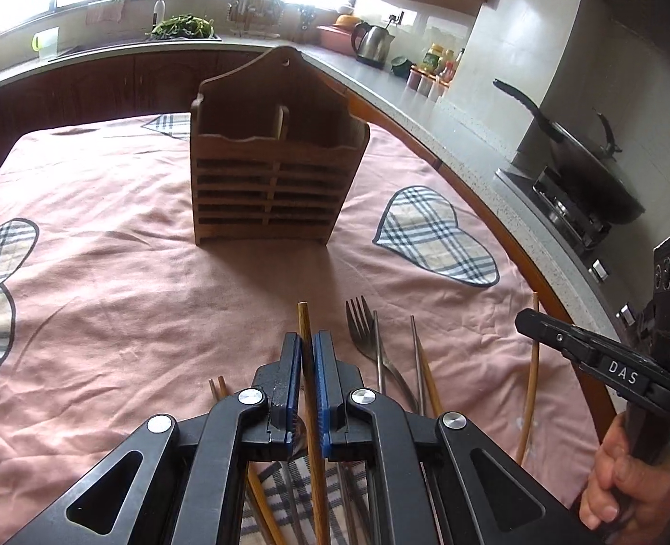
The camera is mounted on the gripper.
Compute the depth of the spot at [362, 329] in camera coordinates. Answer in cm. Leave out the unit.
25.9
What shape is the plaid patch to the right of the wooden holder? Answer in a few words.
a heart
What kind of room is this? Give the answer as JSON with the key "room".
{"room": "kitchen"}
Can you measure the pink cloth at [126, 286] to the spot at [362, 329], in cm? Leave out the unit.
21.0
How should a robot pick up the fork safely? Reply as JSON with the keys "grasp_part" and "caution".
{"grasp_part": "handle", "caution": "keep the prongs pointed away from people and avoid knocking the nearby utensils"}
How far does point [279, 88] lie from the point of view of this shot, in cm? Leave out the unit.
22.6
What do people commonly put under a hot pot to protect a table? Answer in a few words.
a trivet or heat-resistant mat
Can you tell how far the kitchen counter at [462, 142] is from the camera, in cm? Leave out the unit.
63.3
